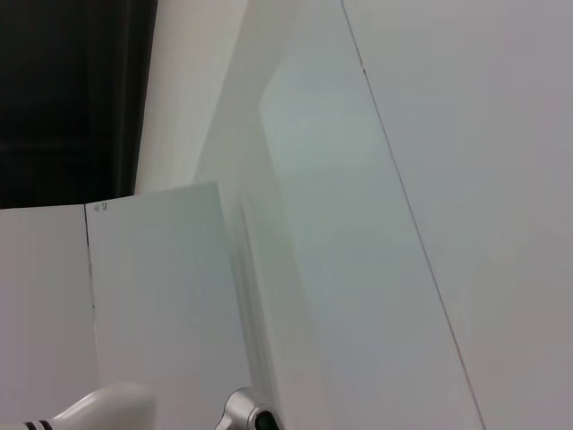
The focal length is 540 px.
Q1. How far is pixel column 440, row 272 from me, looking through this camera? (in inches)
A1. ~24.4 in

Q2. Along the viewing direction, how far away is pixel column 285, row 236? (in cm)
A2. ~114.2 cm

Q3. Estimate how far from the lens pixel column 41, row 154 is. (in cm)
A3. ~412.8 cm

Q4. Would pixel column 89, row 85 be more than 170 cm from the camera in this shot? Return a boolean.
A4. true

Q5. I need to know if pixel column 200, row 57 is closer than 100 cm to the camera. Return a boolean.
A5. false

